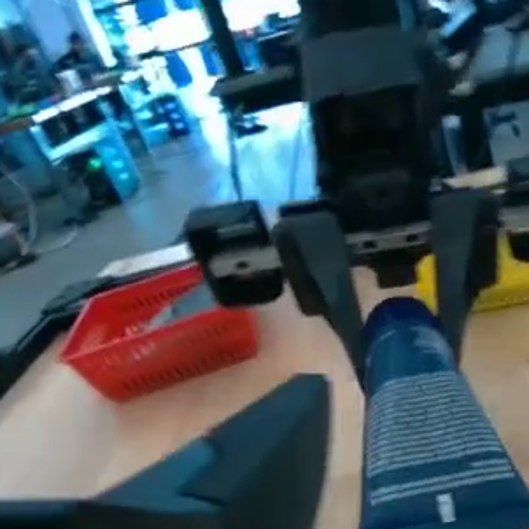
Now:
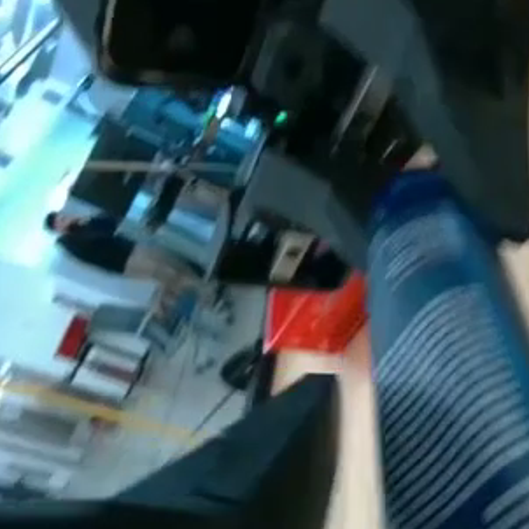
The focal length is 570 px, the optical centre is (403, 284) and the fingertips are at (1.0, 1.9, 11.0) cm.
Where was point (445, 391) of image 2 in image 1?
[438, 415]
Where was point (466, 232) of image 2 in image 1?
[445, 348]
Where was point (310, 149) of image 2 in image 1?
[345, 234]
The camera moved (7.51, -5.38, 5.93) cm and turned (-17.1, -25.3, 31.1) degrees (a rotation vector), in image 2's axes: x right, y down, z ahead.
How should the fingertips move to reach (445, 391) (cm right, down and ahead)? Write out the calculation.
Same point in image 1: (438, 415)
Lens distortion: small
Without the rotation = (438, 415) rotated by (17.1, 25.3, -31.1) degrees = (729, 138)
Disparity in x = 729 - 445 = 284 px
Pixels from centre = 729 - 403 = 326 px
Depth = (focal length · move right - pixels from centre · move ahead) / disparity = (570 · 7.51 - 326 · 5.93) / 284 = (4280.7 - 1933.18) / 284 = 2347.52 / 284 = 8.3 cm
Right of the camera = (x - centre x) · depth / focal length = (445 - 403) · 8.3 / 570 = 0.6 cm
Down from the camera = (y - centre y) · depth / focal length = (391 - 284) · 8.3 / 570 = 1.6 cm
Offset = (right, down, depth) - fingertips = (0.6, 1.6, 8.3) - (1.0, 1.9, 11.0) = (-0.4, -0.3, -2.7) cm
Is that point where the fingertips would close? maybe
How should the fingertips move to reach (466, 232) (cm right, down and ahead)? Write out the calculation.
Same point in image 1: (445, 348)
Lens distortion: small
Without the rotation = (445, 348) rotated by (17.1, 25.3, -31.1) degrees = (700, 66)
Disparity in x = 700 - 466 = 234 px
Pixels from centre = 700 - 403 = 297 px
Depth = (focal length · move right - pixels from centre · move ahead) / disparity = (570 · 7.51 - 297 · 5.93) / 234 = (4280.7 - 1761.21) / 234 = 2519.49 / 234 = 10.8 cm
Right of the camera = (x - centre x) · depth / focal length = (466 - 403) · 10.8 / 570 = 1.2 cm
Down from the camera = (y - centre y) · depth / focal length = (232 - 284) · 10.8 / 570 = -1.0 cm
Offset = (right, down, depth) - fingertips = (1.2, -1.0, 10.8) - (1.0, 1.9, 11.0) = (0.2, -2.9, -0.2) cm
Is that point where the fingertips would close? no
